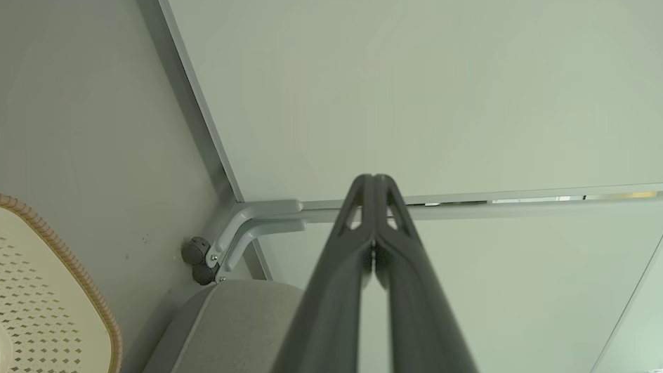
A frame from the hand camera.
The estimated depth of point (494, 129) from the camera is 31 inches.
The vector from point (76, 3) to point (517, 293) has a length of 55 inches.
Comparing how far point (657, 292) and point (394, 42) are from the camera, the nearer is point (394, 42).
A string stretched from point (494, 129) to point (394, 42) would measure 13 inches.
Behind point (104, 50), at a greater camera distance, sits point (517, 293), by 15 inches.
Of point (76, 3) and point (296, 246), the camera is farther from point (296, 246).
